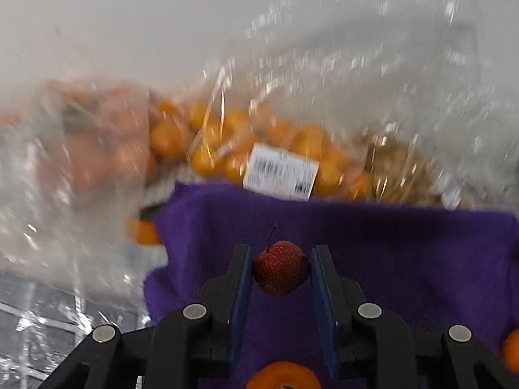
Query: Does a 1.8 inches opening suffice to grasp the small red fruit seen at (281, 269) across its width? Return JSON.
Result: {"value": true}
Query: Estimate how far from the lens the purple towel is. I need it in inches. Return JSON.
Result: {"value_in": 9.3}
